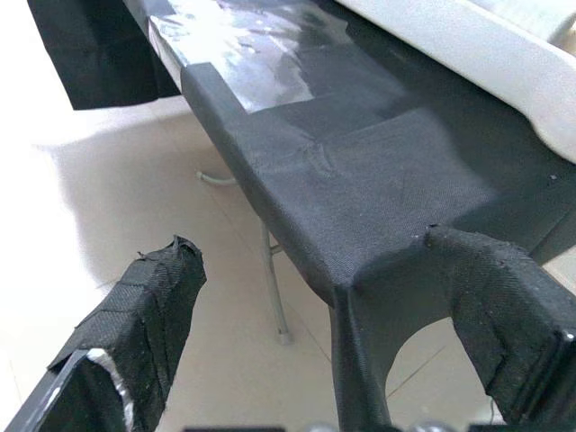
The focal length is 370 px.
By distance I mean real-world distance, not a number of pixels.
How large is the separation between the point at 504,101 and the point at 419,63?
0.061 metres

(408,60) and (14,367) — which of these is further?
(14,367)

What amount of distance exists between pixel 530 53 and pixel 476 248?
0.567 ft

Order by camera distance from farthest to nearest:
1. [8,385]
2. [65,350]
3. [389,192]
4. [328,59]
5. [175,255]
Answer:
[8,385] > [328,59] > [389,192] > [175,255] > [65,350]

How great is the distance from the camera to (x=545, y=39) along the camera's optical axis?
199 millimetres

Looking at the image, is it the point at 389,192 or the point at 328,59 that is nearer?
the point at 389,192

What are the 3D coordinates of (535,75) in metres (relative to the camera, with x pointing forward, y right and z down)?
(0.197, 0.133, -0.078)

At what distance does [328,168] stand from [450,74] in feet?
0.429

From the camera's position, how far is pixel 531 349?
0.064m

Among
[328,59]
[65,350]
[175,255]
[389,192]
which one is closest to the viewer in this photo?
[65,350]

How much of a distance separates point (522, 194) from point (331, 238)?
0.350ft

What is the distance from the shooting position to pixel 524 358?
0.066 m

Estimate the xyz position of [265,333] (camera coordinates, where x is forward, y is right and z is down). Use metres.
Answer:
(0.819, -0.056, 0.261)

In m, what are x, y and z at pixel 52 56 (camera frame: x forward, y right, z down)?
(0.808, -0.532, -0.360)

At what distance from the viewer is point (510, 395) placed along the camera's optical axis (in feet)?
0.228

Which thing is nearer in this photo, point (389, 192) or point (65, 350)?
point (65, 350)

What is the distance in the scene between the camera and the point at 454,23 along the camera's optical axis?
0.733 feet

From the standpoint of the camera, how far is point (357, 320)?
0.458 ft

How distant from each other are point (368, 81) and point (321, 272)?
14.5 cm

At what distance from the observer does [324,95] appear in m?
0.222

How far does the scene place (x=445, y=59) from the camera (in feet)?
0.779

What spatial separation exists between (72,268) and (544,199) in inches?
35.70

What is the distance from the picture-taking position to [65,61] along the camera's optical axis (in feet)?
2.671
